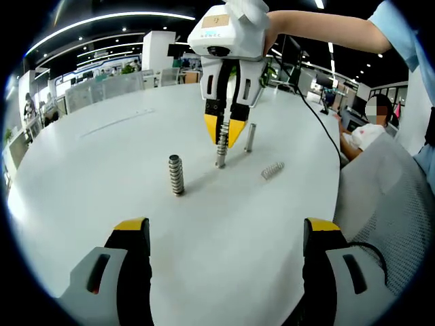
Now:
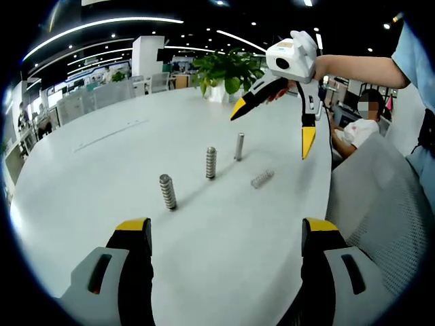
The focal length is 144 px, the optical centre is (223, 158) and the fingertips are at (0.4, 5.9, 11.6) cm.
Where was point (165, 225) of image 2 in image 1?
[170, 212]
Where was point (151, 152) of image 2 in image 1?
[159, 139]
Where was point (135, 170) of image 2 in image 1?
[142, 155]
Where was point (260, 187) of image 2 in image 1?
[270, 178]
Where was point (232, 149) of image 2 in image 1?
[243, 140]
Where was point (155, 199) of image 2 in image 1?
[161, 184]
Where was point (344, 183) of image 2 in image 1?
[352, 180]
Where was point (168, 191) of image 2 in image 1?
[176, 173]
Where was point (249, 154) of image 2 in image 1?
[260, 146]
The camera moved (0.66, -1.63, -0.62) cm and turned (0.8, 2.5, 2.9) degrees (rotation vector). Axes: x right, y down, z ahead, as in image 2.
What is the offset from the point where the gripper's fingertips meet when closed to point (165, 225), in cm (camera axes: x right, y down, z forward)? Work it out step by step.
In image 1: (170, 212)
Lens distortion: too large to triangulate
Depth ≈ 16.0 cm
Right of the camera ≈ -7.4 cm
Down from the camera ≈ 8.6 cm
Offset = (right, down, depth) - fingertips = (-7.4, 8.6, 16.0) - (0.4, 5.9, 11.6) = (-7.8, 2.7, 4.4) cm
Would the fingertips close on that exact spot? no
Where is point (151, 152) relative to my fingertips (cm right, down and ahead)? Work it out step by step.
In image 1: (159, 139)
Lens distortion: small
Corrected for the turn = (159, 139) rotated by (-0.8, -2.5, -2.9) degrees = (151, 144)
Disparity in y = 144 - 152 = -8 px, too small to triangulate
Depth ≈ 29.3 cm
Right of the camera ≈ -16.1 cm
Down from the camera ≈ -1.4 cm
Offset = (right, down, depth) - fingertips = (-16.1, -1.4, 29.3) - (0.4, 5.9, 11.6) = (-16.5, -7.3, 17.7) cm
Would the fingertips close on that exact spot? no
